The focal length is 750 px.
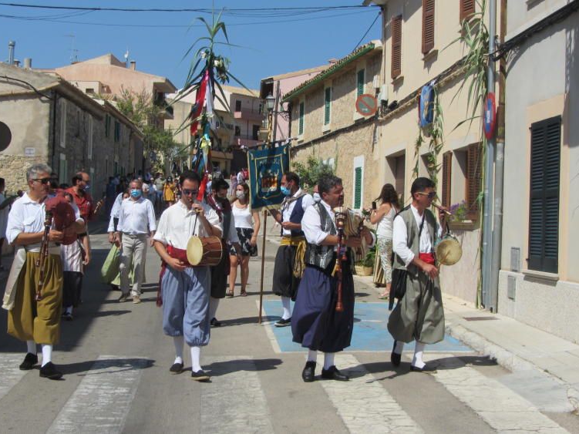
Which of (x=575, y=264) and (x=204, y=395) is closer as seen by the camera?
(x=204, y=395)

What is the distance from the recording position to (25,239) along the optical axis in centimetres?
691

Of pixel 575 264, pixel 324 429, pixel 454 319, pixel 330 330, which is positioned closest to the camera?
pixel 324 429

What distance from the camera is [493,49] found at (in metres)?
11.2

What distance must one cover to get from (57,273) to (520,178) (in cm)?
649

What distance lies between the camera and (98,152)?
122ft

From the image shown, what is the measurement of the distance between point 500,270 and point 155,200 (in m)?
32.7

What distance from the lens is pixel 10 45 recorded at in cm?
4579

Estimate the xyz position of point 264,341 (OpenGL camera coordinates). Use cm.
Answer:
(-30, -152, -925)

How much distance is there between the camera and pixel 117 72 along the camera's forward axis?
198ft

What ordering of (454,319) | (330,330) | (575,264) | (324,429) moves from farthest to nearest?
1. (454,319)
2. (575,264)
3. (330,330)
4. (324,429)

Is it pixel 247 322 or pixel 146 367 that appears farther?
pixel 247 322

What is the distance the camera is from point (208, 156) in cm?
937

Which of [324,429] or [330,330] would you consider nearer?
[324,429]

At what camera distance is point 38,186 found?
7.20 metres

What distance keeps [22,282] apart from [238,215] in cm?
567

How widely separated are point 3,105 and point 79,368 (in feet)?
72.9

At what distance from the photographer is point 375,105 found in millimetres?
18959

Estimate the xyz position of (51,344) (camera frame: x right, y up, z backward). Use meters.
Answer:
(-2.22, -1.19, -6.92)

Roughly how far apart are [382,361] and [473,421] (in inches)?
91.4

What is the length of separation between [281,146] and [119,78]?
52.5m

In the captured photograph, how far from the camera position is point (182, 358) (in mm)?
7382

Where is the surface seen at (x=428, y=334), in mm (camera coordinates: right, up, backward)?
(1371, -1160, -7534)
